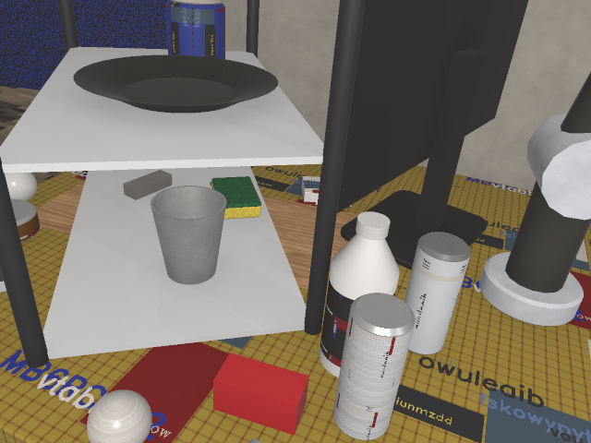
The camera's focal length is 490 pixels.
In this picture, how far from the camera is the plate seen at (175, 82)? 63 cm
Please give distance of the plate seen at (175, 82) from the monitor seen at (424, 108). 32 cm
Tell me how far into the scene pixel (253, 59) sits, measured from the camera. 80 cm
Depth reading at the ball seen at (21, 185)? 74 cm
